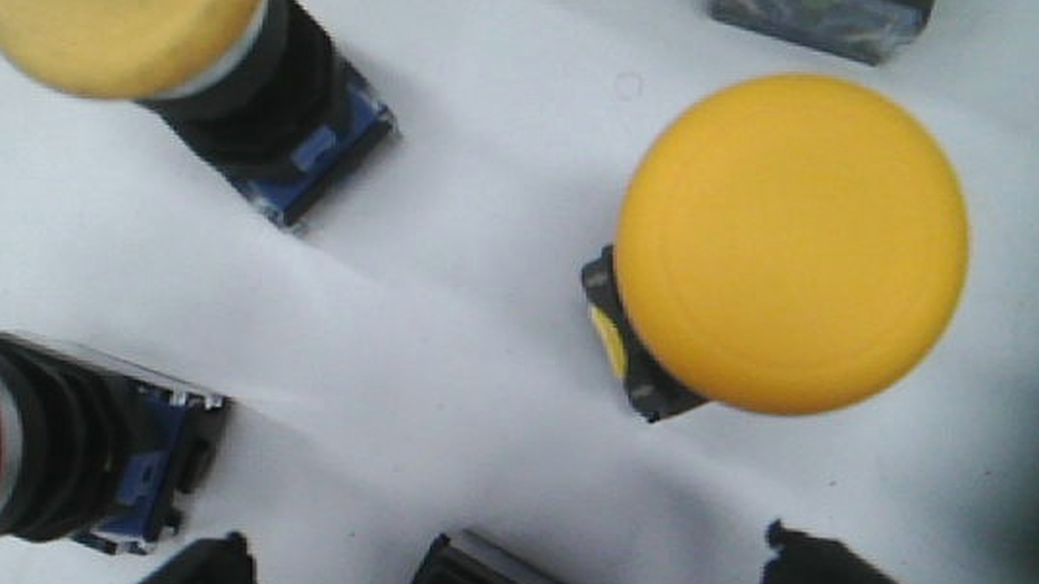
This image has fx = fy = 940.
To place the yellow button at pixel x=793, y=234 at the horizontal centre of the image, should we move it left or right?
left
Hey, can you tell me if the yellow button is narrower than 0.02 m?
nope
